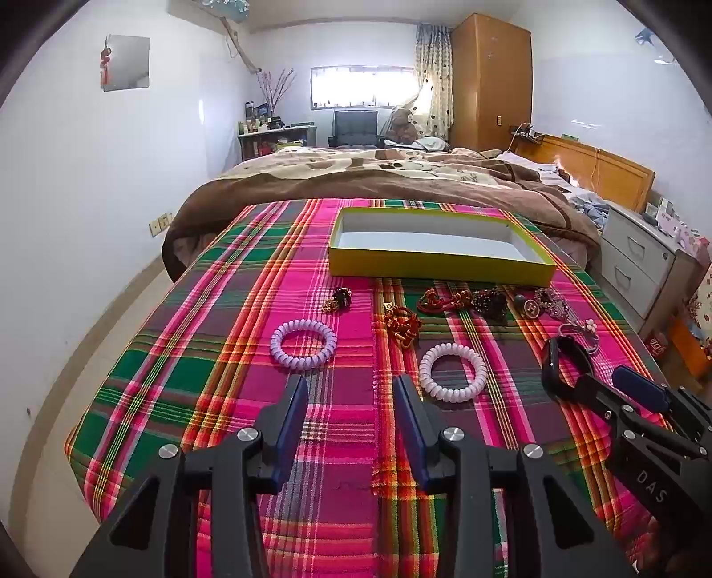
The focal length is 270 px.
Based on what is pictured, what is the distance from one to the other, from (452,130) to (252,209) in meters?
2.808

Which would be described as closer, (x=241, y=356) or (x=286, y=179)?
(x=241, y=356)

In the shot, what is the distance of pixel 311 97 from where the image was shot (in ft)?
7.503

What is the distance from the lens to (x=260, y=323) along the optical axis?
238 mm

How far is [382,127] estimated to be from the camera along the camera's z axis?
95.62 inches

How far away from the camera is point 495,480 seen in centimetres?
6.1

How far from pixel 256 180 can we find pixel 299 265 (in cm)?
71.5

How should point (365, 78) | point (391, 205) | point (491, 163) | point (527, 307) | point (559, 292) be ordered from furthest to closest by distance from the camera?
point (365, 78) > point (491, 163) > point (391, 205) > point (559, 292) > point (527, 307)

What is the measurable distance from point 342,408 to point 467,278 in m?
0.204

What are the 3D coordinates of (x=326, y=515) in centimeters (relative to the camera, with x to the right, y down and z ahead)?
(-1.4, 10.8, 11.5)

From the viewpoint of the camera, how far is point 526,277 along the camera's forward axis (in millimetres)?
277

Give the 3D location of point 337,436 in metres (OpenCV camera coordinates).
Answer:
(-0.010, 0.077, 0.155)

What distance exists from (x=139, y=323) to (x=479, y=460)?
1467 millimetres

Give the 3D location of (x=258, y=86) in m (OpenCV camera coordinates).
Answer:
(-1.028, -2.450, 2.084)

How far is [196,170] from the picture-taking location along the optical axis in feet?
5.321

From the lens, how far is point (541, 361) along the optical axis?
19.5 cm

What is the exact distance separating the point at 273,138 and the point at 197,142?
0.999 meters

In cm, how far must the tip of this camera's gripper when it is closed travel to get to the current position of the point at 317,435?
5.2

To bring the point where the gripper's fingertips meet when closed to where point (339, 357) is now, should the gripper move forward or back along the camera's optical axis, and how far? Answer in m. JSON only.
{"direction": "forward", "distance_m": 0.078}

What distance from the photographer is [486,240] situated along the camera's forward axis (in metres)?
0.380

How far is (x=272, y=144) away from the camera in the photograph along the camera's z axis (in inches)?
92.52

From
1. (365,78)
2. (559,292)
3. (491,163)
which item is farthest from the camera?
(365,78)

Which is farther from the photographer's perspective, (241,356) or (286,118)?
(286,118)

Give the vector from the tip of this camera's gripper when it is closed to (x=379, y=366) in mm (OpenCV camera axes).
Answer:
(20, 6, 70)

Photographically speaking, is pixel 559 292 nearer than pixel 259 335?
No

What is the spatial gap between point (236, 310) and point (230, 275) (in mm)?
74

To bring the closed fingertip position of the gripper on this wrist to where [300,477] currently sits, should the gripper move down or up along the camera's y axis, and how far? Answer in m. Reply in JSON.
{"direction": "down", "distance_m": 0.060}
